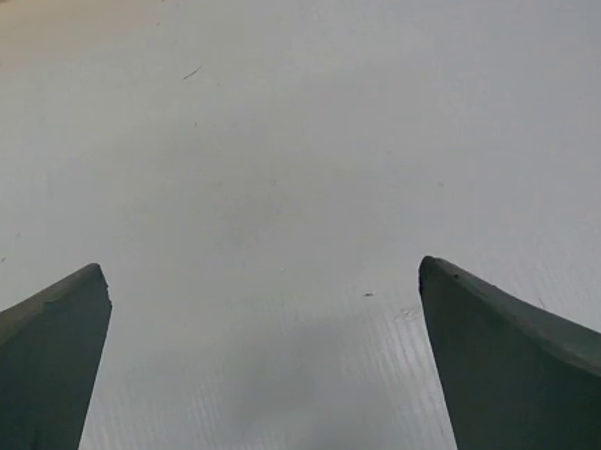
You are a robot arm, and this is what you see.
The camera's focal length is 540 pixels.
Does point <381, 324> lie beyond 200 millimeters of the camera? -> yes
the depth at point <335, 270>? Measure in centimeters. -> around 29.3 centimeters
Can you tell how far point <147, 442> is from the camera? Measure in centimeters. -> around 27.3 centimeters
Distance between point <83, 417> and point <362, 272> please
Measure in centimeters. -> around 18.7 centimeters
